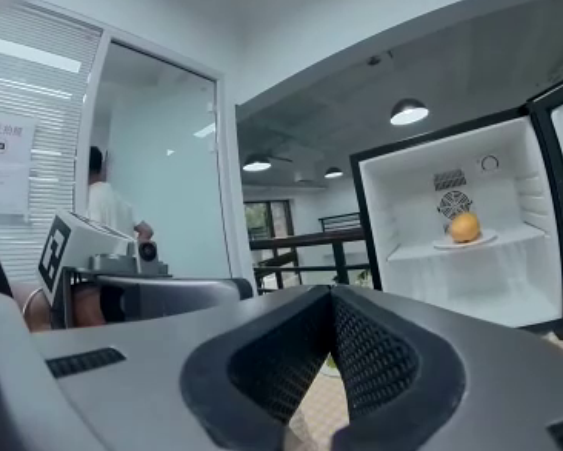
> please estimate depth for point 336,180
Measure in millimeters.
4647 millimeters from the camera.
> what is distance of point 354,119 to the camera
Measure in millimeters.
Roughly 3639 millimeters from the viewpoint.
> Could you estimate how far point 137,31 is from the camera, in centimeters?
That's 121.6 centimeters.
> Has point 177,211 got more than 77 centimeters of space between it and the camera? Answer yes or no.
yes
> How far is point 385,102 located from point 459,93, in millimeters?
1279 millimeters or so.
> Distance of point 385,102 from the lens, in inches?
Somewhere near 121.9 inches.
